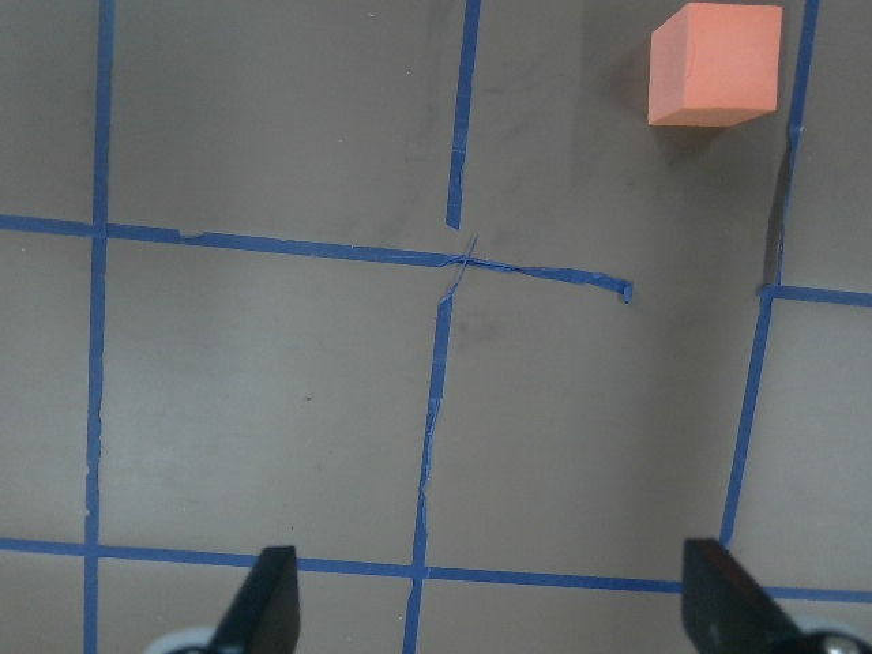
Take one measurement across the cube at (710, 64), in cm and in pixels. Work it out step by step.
Physical span ≈ 8.2 cm
Endpoints: (650, 62), (778, 67)
Span in pixels = √((778 − 650)² + (67 − 62)²) = 128 px
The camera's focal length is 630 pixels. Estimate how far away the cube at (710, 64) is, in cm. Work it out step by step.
Distance from the camera = focal length × physical span ÷ span in pixels = 630 × 8.2 ÷ 128 = 40.4 cm
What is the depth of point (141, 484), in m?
0.470
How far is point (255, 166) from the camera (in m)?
0.440
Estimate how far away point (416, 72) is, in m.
0.436
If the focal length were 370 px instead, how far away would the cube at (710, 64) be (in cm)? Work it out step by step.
Distance from the camera = focal length × physical span ÷ span in pixels = 370 × 8.2 ÷ 128 = 23.7 cm
